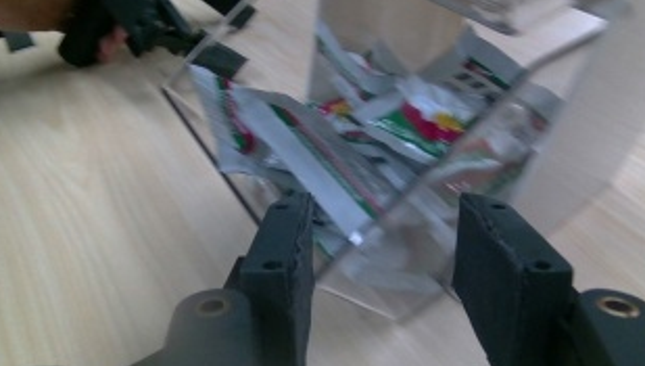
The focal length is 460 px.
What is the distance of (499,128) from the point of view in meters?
0.137

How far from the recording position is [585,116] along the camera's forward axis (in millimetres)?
160

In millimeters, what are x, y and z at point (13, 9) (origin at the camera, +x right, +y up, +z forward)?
(-217, 122, 335)

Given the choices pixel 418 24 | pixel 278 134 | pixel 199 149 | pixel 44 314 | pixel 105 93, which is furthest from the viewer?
pixel 105 93

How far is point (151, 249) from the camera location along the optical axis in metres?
0.241

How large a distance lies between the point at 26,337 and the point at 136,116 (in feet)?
0.533

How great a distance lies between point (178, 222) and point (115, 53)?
0.678 ft

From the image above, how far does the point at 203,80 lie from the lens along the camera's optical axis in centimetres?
19.1

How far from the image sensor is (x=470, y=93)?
192mm

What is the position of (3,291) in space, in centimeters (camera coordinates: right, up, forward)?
(-15.9, -5.4, 23.1)

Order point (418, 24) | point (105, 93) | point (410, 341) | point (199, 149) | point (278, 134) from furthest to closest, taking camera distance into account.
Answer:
point (105, 93) > point (199, 149) > point (418, 24) > point (410, 341) > point (278, 134)

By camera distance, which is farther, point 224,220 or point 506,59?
point 224,220

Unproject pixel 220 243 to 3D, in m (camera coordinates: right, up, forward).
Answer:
(-0.053, -0.032, 0.240)

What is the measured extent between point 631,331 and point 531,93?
0.089 metres

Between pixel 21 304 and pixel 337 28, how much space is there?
8.23 inches

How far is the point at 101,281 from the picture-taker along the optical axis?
0.756 feet

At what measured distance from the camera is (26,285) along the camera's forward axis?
0.233 metres

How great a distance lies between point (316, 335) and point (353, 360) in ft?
0.067

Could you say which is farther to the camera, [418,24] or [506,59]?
[418,24]

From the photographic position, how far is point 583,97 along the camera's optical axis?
0.487 ft

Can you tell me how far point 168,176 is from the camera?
27.9 centimetres

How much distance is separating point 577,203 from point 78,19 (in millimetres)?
364

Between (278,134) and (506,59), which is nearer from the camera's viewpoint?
(278,134)
